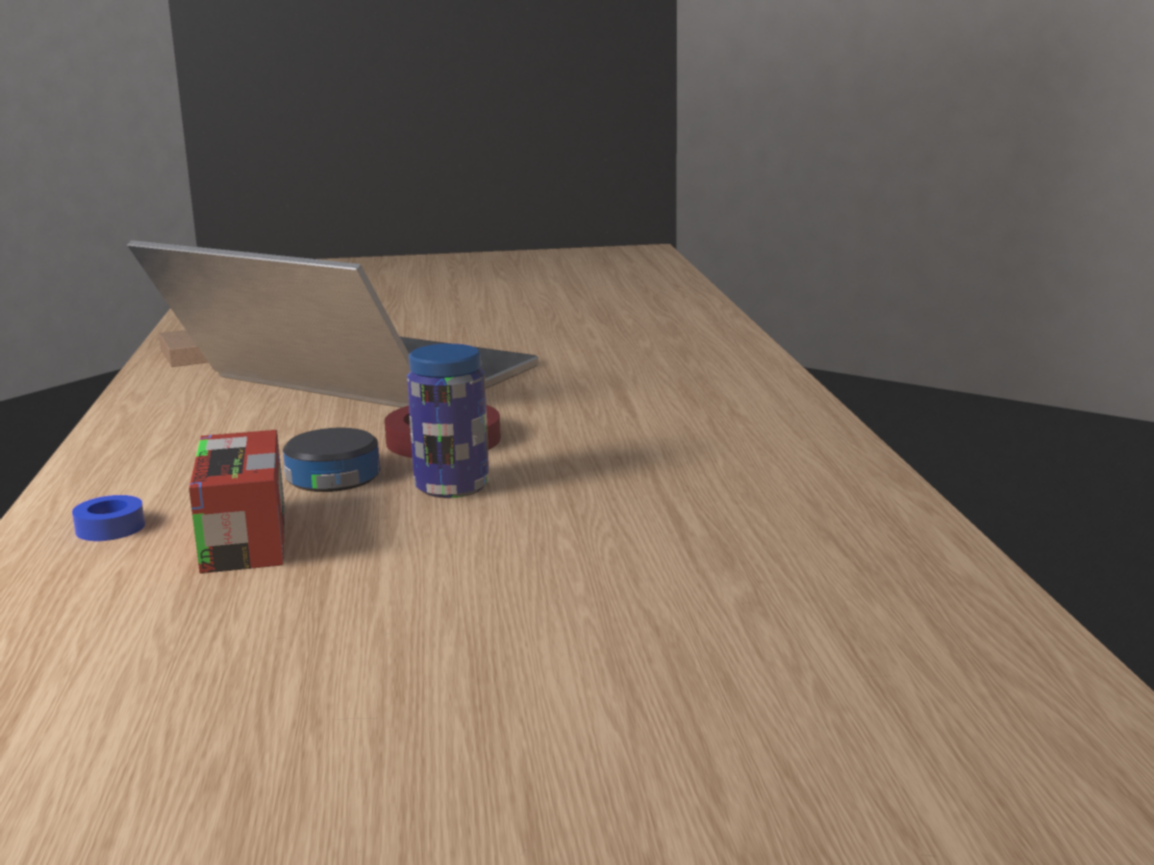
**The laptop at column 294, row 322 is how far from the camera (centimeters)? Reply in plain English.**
Depth: 133.6 centimetres.

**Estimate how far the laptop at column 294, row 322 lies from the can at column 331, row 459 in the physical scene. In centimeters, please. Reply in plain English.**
The distance is about 26.4 centimetres.

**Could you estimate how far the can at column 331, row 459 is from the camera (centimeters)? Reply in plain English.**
I'd estimate 112.5 centimetres.

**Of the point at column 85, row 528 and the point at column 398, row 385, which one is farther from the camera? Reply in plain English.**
Probably the point at column 398, row 385.

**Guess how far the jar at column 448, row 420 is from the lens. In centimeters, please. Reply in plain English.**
Around 108.9 centimetres.

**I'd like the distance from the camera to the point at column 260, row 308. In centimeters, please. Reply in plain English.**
Roughly 134.6 centimetres from the viewpoint.

